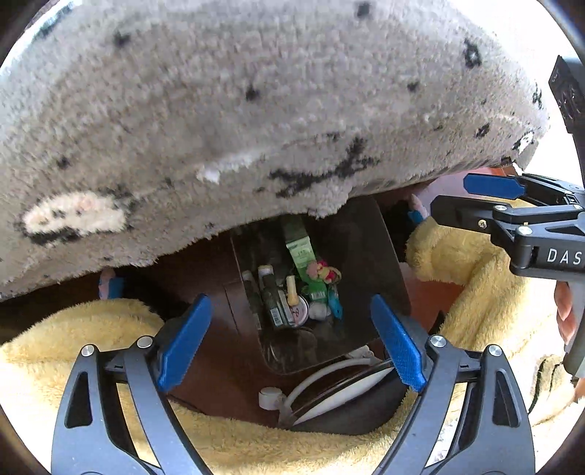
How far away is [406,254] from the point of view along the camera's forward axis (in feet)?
1.327

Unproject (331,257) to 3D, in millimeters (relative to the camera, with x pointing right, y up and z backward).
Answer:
(72, -43, -428)

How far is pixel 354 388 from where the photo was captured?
25.8cm

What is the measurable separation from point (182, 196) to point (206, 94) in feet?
0.230

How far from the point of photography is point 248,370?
0.407 metres

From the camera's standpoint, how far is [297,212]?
0.214 m

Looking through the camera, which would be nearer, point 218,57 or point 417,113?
point 218,57

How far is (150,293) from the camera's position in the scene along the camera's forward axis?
355 millimetres

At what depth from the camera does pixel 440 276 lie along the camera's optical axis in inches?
13.51

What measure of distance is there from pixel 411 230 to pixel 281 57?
1.527ft

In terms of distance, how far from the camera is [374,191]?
0.259 m

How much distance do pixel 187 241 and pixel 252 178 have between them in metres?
0.093

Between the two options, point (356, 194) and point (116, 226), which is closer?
point (116, 226)

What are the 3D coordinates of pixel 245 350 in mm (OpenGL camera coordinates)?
(-99, -240, -417)

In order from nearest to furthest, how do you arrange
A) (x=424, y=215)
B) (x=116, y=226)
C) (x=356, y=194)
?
(x=116, y=226) < (x=356, y=194) < (x=424, y=215)

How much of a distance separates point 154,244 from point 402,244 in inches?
17.31

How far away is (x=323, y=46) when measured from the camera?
0.071m

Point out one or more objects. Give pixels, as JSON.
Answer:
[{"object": "cream plastic tube", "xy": [290, 290]}, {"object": "dark rectangular waste bin", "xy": [369, 256]}]
